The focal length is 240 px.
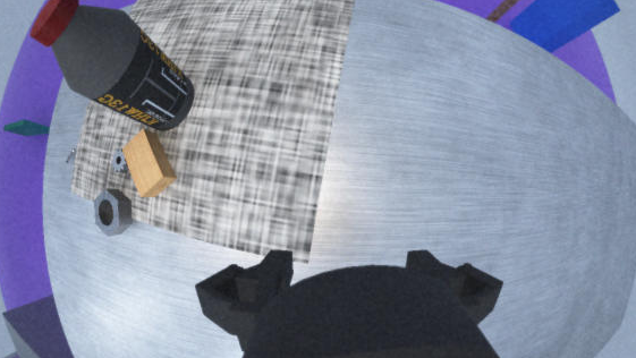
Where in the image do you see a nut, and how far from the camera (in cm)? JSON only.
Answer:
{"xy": [107, 212], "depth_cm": 17.0}

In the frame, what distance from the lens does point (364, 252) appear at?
0.610 ft

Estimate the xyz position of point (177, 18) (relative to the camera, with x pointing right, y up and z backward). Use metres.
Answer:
(-0.161, 0.177, -0.193)

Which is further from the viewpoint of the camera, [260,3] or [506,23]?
[506,23]

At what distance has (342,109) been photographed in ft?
0.631

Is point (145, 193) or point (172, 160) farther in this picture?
point (172, 160)

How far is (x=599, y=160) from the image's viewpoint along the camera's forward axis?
20.6 centimetres

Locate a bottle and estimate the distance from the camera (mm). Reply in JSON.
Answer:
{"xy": [113, 61], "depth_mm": 86}

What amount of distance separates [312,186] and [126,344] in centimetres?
29.6

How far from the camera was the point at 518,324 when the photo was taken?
185mm

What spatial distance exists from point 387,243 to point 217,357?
0.200 metres

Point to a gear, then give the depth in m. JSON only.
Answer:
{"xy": [119, 163], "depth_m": 0.174}

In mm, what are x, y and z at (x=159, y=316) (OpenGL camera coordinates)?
(-161, -138, -175)

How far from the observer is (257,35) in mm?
193

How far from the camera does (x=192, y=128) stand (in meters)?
0.186

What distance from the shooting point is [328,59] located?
19.4cm

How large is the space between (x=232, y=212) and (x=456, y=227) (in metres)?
0.195

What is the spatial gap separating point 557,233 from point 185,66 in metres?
0.478

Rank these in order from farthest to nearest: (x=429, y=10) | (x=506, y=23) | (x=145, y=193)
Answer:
1. (x=506, y=23)
2. (x=429, y=10)
3. (x=145, y=193)

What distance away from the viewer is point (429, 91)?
197mm

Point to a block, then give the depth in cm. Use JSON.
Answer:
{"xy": [149, 163], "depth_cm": 16.1}
